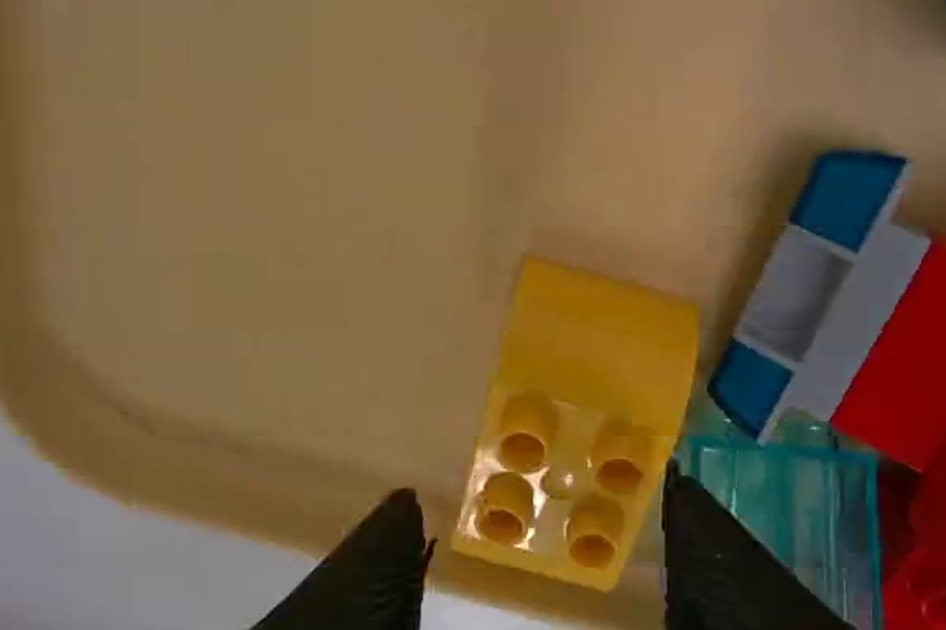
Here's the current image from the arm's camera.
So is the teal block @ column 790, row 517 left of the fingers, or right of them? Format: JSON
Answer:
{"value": "right"}
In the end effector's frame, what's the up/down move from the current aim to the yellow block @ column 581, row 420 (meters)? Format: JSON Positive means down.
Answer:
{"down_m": -0.005}
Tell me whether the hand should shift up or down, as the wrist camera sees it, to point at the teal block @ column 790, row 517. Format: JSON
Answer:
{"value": "down"}
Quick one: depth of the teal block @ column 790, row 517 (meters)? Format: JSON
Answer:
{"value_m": 0.114}
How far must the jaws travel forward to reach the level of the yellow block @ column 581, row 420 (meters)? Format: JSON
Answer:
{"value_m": 0.016}
